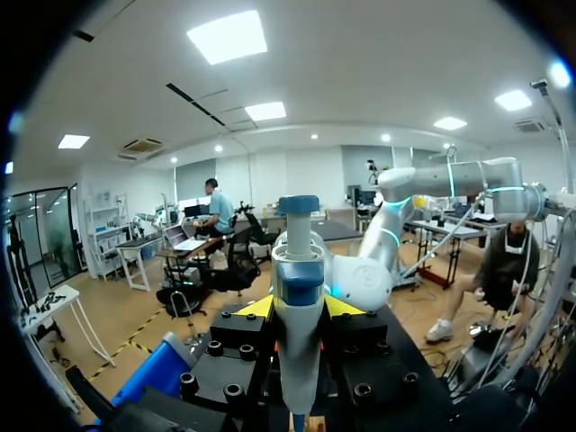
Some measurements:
Straight-line distance, the surface at (238, 291) to the surface at (449, 283)?
Roughly 2.49 metres

What depth does the camera see the surface at (394, 157) at?
Roughly 5.16 metres

Pick the farther one: the surface at (414, 170) or the surface at (421, 105).
The surface at (421, 105)

What's the distance to the surface at (449, 283) from the camera position?
Roughly 1.80 metres

Distance from the surface at (265, 95) to the surface at (414, 170)?
Roughly 2.51 metres

The surface at (265, 95) is how far from the camera?
Roughly 2.21 metres

